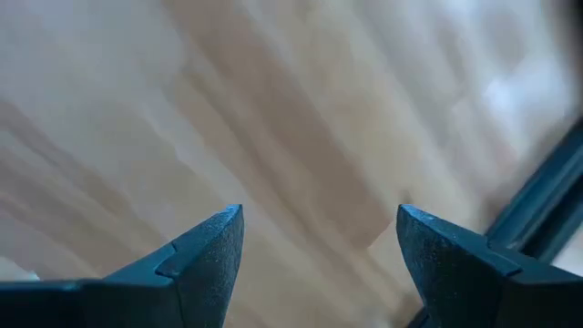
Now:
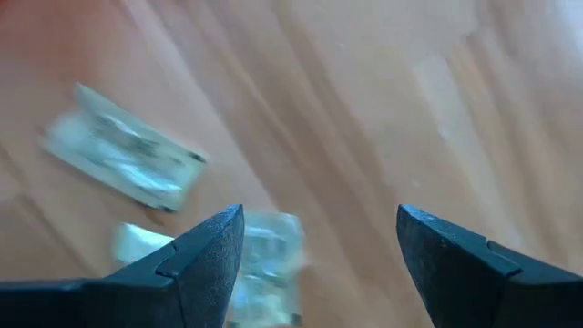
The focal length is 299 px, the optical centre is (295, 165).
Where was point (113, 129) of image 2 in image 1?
out of view
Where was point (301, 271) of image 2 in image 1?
hidden
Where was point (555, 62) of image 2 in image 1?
[267, 70]
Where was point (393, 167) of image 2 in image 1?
[134, 193]
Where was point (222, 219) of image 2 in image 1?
on the gripper
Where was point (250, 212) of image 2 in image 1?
out of view
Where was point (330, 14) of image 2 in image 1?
[3, 53]
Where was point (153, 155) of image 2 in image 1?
out of view
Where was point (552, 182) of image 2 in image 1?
[290, 171]
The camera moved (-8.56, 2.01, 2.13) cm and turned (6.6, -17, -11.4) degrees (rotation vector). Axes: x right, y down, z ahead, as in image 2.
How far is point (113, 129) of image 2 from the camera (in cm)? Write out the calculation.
In image 1: out of view, so can't triangulate
Depth by eye ≈ 13.1 cm
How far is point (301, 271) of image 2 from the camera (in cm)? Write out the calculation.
In image 1: hidden, so can't triangulate
Depth by eye ≈ 14.8 cm
